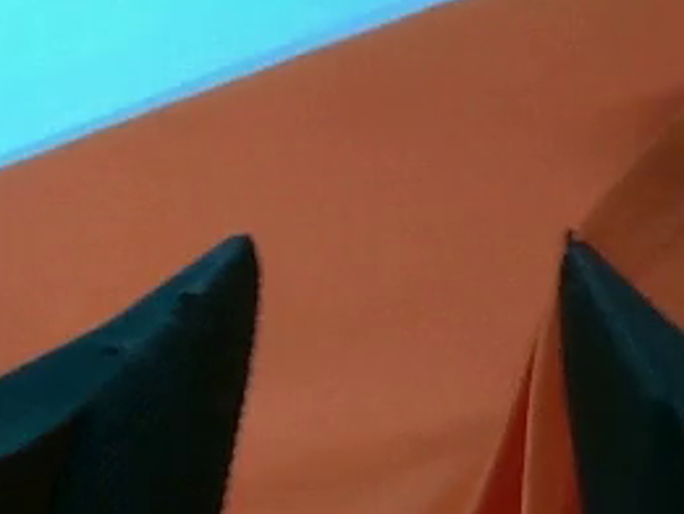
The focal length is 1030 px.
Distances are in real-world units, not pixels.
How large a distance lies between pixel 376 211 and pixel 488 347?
0.041 metres

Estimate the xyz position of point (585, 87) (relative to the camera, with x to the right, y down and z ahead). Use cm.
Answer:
(4.7, -3.3, 19.5)

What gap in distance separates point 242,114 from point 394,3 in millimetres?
56

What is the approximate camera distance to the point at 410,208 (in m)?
0.232

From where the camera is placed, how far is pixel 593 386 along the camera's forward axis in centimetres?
14.0

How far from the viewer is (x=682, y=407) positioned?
99 mm

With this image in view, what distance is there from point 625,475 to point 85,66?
0.755ft

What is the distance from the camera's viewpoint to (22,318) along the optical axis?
35.6cm

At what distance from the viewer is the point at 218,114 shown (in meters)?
0.268

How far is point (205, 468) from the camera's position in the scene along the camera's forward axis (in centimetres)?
14.8

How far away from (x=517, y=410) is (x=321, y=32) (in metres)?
0.098

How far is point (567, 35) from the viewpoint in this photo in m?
0.195

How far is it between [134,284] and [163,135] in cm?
4.8

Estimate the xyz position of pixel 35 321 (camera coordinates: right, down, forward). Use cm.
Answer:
(-9.9, 2.0, 35.0)

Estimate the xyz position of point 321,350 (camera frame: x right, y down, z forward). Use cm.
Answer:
(-0.5, 2.2, 25.7)

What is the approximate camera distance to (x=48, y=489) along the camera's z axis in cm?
9.5

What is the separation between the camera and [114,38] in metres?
0.297
